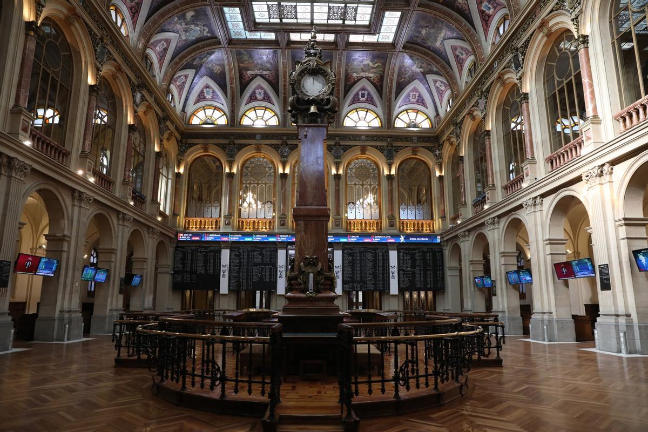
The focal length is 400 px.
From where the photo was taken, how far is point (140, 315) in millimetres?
11914

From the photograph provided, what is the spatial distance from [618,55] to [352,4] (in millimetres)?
11537

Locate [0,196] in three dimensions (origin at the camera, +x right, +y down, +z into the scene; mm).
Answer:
(-7706, -456, 9531)

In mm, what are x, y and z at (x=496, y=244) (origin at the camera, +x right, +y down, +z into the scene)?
(6894, 1154, 16000)

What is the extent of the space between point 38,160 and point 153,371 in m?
7.02

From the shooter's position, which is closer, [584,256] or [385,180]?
[584,256]

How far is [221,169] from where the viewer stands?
938 inches

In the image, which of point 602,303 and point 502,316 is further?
point 502,316

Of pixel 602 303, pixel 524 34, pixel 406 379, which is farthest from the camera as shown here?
pixel 524 34

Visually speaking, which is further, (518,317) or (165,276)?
(165,276)

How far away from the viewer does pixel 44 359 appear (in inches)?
334

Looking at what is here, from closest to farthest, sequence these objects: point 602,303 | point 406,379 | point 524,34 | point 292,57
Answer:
1. point 406,379
2. point 602,303
3. point 524,34
4. point 292,57

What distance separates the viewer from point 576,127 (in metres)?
13.0

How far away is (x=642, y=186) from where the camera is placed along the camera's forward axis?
9.64 meters

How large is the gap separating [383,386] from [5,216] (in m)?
9.82

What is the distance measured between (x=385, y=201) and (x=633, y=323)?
14.4 m

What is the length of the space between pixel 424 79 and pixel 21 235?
22497 mm

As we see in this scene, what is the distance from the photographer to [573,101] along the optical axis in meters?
13.6

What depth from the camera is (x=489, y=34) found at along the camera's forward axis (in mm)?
16734

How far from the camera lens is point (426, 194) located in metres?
23.7

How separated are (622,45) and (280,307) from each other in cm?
1726

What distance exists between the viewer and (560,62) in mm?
12977

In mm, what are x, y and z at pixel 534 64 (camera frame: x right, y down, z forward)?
(7137, -5140, 13586)
